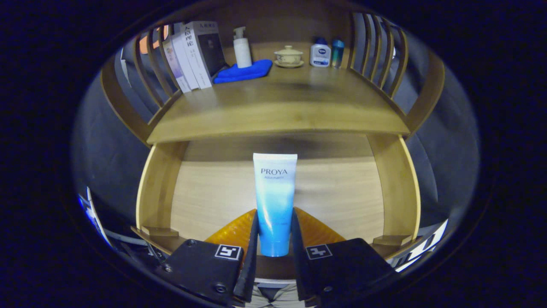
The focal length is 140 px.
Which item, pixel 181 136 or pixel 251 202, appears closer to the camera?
pixel 181 136

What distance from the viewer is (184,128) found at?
0.636ft

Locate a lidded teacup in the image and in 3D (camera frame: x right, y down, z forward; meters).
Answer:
(288, 56), at (0.031, -0.310, 0.272)

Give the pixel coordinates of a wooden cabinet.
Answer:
(397, 184)

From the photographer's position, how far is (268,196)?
119mm

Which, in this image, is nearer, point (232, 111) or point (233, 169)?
point (232, 111)

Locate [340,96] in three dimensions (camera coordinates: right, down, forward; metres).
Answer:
(0.125, -0.134, 0.225)

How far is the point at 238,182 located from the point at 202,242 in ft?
0.71

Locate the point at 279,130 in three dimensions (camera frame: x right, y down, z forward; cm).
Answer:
(0.3, -4.0, 18.2)

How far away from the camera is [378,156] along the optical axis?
0.27 metres

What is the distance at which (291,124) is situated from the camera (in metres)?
0.18

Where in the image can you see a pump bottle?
(242, 48)

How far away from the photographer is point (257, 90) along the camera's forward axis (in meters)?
0.24

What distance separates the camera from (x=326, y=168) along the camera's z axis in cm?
28.3

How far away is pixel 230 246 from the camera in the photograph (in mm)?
63

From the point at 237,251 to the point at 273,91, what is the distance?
274mm

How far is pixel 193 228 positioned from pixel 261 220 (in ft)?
0.70

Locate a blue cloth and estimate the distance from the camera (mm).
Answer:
(243, 72), 276 mm

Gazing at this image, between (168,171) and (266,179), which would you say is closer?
(266,179)

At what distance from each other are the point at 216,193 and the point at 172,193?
126mm

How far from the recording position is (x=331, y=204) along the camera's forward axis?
0.787 ft
